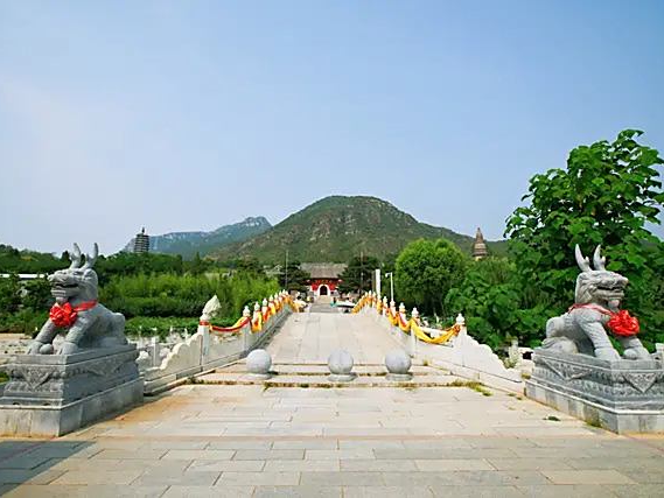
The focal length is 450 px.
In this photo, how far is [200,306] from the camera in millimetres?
28434

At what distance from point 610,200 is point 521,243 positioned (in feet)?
6.50

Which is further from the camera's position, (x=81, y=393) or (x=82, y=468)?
(x=81, y=393)

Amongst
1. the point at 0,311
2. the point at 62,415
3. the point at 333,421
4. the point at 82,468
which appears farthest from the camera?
the point at 0,311

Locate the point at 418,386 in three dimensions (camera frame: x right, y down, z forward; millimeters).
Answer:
(1779, 2843, 9381)

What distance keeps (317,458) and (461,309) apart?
9926 millimetres

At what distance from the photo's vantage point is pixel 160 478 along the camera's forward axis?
3.93 metres

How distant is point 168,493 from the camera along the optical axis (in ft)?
11.8

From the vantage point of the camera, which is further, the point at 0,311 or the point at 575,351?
the point at 0,311

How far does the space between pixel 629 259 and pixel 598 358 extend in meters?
3.91

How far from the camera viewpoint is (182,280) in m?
30.1

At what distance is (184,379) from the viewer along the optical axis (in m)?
9.49

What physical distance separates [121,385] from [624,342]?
7.19 m

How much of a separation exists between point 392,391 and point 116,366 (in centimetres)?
499

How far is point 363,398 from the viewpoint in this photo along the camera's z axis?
26.6 feet

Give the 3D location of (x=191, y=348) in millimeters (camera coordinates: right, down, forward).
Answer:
(-3097, 2196, 10034)

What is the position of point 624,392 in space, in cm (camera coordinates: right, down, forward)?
(358, 176, 557)

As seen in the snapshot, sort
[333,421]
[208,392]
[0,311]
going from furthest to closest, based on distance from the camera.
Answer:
[0,311] > [208,392] > [333,421]

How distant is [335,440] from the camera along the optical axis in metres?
5.26

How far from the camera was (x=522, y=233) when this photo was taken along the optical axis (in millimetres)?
10596

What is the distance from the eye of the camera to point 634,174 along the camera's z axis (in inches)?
375

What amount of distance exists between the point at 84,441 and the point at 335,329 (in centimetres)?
1509

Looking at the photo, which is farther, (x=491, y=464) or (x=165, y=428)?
(x=165, y=428)
